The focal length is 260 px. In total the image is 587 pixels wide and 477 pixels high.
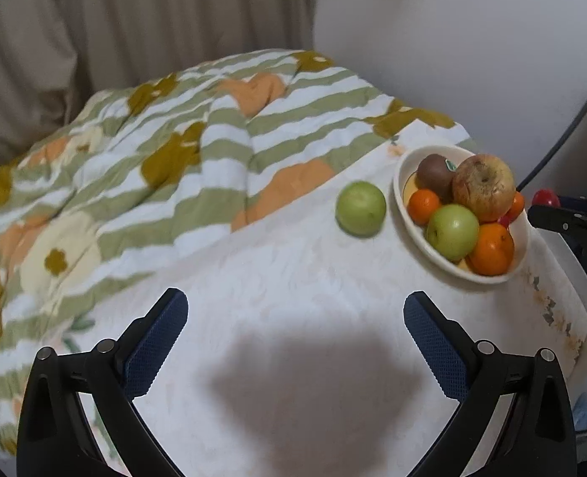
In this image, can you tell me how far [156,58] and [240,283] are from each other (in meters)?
1.195

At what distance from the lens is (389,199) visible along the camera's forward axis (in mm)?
287

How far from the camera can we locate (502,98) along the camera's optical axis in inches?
19.36

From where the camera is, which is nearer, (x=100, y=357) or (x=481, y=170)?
(x=100, y=357)

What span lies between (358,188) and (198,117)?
59.9 cm

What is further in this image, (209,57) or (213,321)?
(209,57)

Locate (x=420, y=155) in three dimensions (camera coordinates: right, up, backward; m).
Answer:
(0.162, 0.104, -0.290)

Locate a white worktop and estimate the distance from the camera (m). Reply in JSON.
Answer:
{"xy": [299, 280], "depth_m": 0.239}

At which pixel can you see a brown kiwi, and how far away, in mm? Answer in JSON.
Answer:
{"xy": [435, 173], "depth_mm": 254}

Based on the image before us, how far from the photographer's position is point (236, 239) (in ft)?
0.893

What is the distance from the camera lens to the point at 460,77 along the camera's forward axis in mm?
577

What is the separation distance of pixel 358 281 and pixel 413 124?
0.914ft

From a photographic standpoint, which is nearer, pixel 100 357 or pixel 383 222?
pixel 100 357

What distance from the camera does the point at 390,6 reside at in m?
0.590

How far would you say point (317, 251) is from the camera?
9.95 inches

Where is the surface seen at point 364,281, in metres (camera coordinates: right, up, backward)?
(0.067, -0.041, -0.237)

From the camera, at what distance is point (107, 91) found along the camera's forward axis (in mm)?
755

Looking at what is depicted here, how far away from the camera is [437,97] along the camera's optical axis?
0.704 metres

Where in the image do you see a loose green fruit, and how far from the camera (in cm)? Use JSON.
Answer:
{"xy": [361, 209], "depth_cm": 23.4}

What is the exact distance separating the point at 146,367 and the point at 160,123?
0.766m
